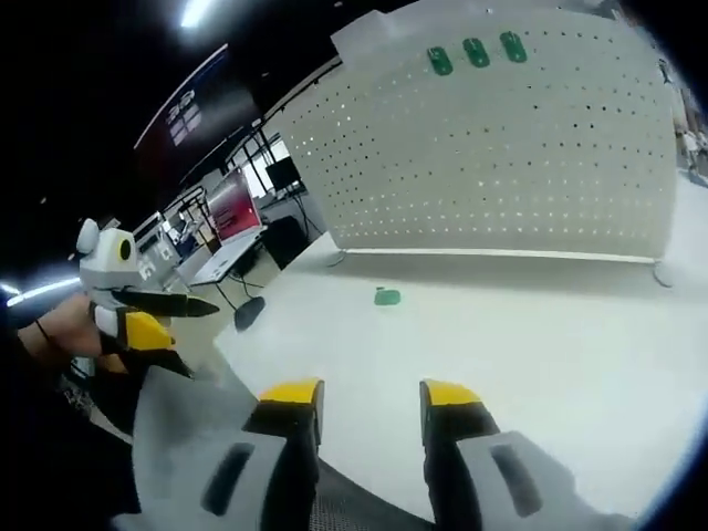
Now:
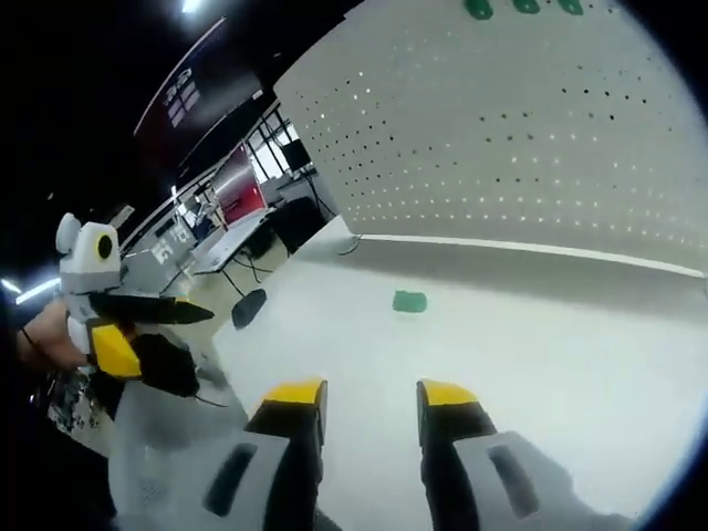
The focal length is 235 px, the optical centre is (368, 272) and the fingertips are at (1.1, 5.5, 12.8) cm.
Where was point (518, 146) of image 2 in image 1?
[483, 171]
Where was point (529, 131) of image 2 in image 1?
[491, 157]
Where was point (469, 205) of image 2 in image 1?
[444, 220]
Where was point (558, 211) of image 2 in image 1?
[519, 221]
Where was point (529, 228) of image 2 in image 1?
[496, 236]
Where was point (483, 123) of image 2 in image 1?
[453, 154]
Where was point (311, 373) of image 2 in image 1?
[308, 373]
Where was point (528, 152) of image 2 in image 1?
[491, 175]
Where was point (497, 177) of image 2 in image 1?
[468, 198]
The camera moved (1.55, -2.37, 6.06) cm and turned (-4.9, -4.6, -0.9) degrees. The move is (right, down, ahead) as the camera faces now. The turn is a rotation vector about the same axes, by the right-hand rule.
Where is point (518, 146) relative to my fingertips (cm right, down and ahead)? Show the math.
Same point in image 1: (483, 171)
Lens distortion: too large to triangulate
Estimated depth ≈ 18.9 cm
Right of the camera ≈ 16.3 cm
Down from the camera ≈ -13.7 cm
Offset = (right, down, depth) − fingertips = (16.3, -13.7, 18.9) − (1.1, 5.5, 12.8) = (15.2, -19.2, 6.1) cm
If I closed now, would that point be between the fingertips? no
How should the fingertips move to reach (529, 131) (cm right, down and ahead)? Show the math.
Same point in image 1: (491, 157)
Lens distortion: too large to triangulate
Estimated depth ≈ 16.8 cm
Right of the camera ≈ 16.8 cm
Down from the camera ≈ -14.8 cm
Offset = (right, down, depth) − fingertips = (16.8, -14.8, 16.8) − (1.1, 5.5, 12.8) = (15.7, -20.3, 4.0) cm
If I closed now, would that point be between the fingertips? no
